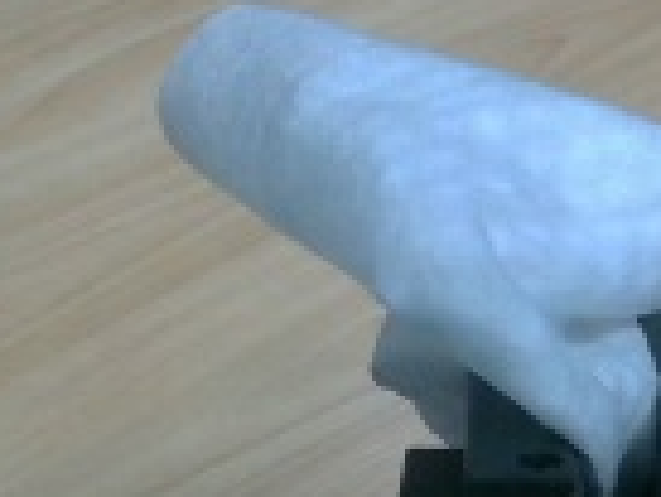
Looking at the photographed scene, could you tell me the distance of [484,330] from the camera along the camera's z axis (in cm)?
8.7

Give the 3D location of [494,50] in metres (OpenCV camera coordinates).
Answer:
(0.052, -0.061, 0.329)

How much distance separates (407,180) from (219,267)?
17.4 cm

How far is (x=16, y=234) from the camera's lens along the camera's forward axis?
0.884 ft

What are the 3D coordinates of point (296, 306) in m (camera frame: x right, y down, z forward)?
(-0.007, 0.014, 0.254)

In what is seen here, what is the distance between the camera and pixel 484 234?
91 millimetres

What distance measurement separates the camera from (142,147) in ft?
0.960

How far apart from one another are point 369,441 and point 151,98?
128mm

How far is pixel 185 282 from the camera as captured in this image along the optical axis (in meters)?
0.259

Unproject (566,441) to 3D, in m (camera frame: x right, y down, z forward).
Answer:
(0.020, 0.016, 0.084)

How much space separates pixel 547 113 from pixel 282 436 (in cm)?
14.6

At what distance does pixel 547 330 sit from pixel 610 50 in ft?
0.864

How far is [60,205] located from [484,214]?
20.1 centimetres

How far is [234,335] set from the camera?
0.248 metres

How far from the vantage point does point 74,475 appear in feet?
0.725

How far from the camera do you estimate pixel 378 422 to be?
230mm

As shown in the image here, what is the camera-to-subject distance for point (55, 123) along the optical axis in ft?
0.980
